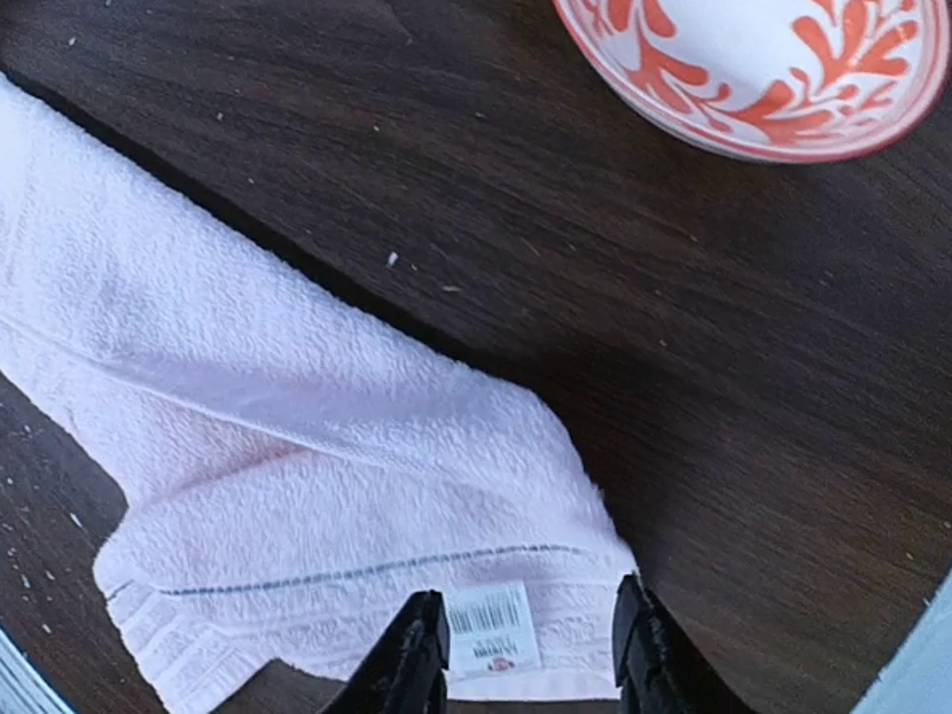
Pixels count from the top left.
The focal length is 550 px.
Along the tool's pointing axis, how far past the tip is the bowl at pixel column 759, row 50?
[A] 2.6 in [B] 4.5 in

[B] 4.5 in

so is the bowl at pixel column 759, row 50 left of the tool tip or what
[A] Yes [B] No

[B] No

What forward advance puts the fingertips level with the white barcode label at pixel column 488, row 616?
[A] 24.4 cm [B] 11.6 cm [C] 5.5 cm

[C] 5.5 cm

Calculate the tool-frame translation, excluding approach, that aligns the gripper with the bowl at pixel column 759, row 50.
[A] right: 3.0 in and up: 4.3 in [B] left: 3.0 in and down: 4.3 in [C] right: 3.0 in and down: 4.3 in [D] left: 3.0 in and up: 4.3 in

[A] right: 3.0 in and up: 4.3 in

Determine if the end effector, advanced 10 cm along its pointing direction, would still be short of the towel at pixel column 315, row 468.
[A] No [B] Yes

[A] No

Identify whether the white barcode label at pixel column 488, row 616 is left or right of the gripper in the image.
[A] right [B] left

[B] left

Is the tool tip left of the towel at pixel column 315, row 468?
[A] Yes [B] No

[B] No

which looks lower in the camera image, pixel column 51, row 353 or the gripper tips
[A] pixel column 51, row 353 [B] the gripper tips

[B] the gripper tips

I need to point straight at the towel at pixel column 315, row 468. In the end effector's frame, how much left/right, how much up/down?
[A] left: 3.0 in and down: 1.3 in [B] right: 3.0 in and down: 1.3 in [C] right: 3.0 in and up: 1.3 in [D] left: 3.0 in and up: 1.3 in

[A] left: 3.0 in and down: 1.3 in

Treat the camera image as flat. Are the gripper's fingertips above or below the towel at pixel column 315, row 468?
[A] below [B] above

[A] below

